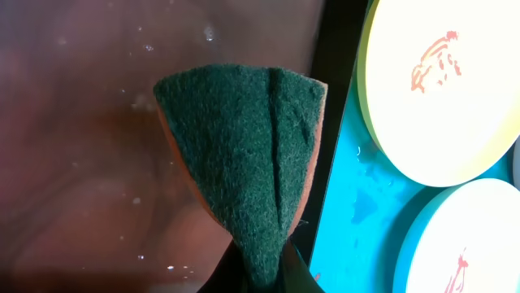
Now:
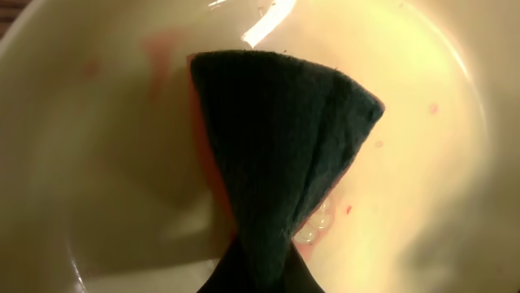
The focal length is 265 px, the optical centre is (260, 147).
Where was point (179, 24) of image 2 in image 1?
out of view
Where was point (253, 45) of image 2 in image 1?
out of view
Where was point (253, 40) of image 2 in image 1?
out of view
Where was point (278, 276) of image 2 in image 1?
on the gripper
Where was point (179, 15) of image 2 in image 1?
out of view
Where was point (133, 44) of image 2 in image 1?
out of view
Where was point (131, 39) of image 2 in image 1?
out of view
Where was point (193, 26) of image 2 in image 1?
out of view
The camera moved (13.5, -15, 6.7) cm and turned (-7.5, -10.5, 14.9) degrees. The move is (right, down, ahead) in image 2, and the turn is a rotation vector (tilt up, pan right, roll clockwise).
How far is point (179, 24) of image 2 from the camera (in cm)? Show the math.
In image 1: out of view, so can't triangulate
Depth ≈ 7.8 cm
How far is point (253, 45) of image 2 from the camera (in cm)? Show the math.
In image 1: out of view, so can't triangulate
Depth ≈ 8.0 cm
